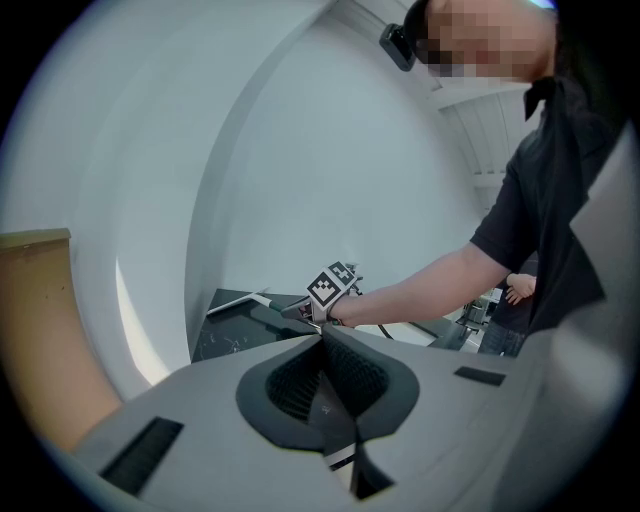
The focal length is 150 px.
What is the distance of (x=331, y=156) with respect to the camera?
20.98 inches

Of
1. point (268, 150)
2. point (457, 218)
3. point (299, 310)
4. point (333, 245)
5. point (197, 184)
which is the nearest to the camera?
point (197, 184)

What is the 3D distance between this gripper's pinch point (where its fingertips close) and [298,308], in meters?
0.244

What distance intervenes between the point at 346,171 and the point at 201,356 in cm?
72.6

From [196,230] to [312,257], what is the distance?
1.299ft

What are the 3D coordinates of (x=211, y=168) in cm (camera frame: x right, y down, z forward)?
(-24.3, -19.4, 26.5)

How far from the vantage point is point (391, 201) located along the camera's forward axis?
2.413ft

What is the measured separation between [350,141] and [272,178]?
0.388 meters

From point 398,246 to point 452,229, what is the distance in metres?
0.999

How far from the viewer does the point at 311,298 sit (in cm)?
32.1

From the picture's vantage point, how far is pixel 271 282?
0.531 meters

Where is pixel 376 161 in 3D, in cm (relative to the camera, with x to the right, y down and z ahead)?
(27.0, -45.9, 64.2)

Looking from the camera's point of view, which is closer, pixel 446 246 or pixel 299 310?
pixel 299 310

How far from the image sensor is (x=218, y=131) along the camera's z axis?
220mm

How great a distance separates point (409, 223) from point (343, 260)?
1.736 feet

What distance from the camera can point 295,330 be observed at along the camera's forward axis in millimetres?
353

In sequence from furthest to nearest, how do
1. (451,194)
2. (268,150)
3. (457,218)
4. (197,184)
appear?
(457,218)
(451,194)
(268,150)
(197,184)

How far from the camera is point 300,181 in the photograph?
19.67 inches

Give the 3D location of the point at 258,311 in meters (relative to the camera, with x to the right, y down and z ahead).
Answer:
(-0.174, 0.157, 0.390)

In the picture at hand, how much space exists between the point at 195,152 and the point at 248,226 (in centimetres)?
27.1

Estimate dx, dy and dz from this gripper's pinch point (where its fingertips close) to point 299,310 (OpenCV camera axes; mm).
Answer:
(-58, 75, 226)

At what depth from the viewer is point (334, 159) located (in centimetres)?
54.1

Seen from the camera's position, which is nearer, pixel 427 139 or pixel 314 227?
pixel 314 227

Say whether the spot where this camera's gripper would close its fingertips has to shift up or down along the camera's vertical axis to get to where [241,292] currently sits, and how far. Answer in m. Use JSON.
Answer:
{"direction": "down", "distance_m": 0.072}

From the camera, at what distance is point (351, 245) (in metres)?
0.664

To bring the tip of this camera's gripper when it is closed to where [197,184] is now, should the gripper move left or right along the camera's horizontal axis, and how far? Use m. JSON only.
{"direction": "left", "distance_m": 0.247}

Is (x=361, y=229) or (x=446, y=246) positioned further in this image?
(x=446, y=246)
